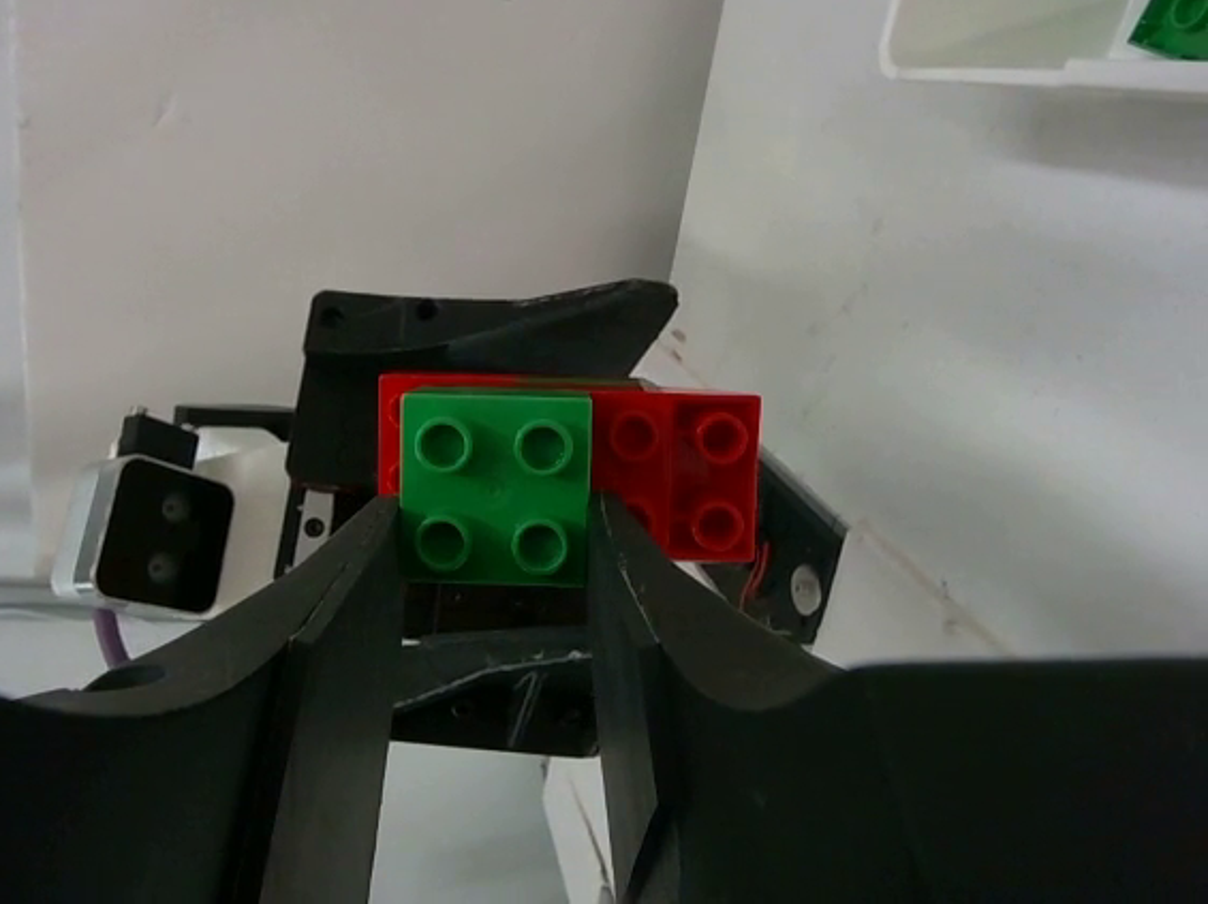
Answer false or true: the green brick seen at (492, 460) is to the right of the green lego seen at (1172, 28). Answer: false
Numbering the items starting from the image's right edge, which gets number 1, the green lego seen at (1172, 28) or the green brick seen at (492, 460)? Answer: the green lego
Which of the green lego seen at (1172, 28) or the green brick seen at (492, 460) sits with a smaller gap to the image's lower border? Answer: the green brick
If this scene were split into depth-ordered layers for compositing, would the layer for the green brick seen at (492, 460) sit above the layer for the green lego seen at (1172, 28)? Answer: yes
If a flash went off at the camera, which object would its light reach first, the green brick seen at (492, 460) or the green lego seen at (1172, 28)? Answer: the green brick
